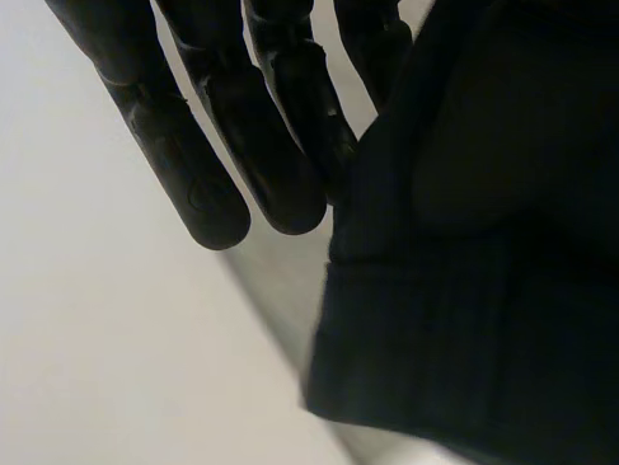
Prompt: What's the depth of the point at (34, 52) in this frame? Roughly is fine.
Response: 22 inches

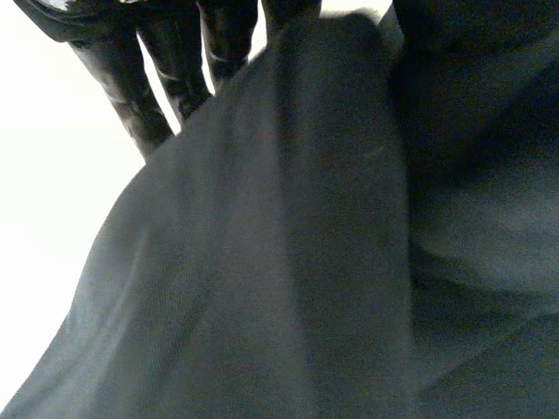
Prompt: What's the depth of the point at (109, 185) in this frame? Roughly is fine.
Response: 24 inches

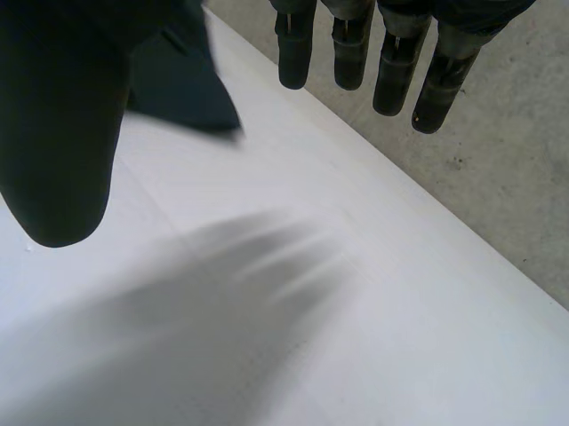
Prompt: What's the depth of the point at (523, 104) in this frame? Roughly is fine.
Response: 22 inches

